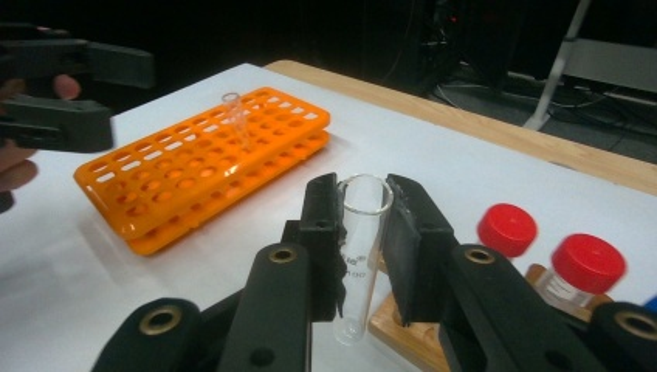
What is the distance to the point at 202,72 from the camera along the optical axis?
1272 millimetres

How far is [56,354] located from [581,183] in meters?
0.48

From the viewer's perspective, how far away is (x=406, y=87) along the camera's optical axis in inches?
64.77

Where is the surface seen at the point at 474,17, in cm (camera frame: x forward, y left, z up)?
(180.1, -79.7, 91.0)

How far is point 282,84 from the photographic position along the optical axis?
1.846ft

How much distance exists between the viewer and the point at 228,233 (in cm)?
31.5

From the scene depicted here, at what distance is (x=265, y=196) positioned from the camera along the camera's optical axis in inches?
13.84

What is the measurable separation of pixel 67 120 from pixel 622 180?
0.50m

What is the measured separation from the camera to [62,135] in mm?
166

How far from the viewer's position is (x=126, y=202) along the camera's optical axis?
28.6 centimetres

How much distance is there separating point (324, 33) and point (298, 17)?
0.14 m

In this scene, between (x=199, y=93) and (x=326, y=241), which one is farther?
(x=199, y=93)

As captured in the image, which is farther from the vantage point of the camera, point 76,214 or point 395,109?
point 395,109

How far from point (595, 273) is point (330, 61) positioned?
166.0cm

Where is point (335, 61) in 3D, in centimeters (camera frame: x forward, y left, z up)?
(163.5, -4.0, 61.0)

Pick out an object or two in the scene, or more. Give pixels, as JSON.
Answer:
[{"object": "clear glass test tube", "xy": [357, 256]}, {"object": "wooden rack", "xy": [411, 329]}]

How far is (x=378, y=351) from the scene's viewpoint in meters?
0.23
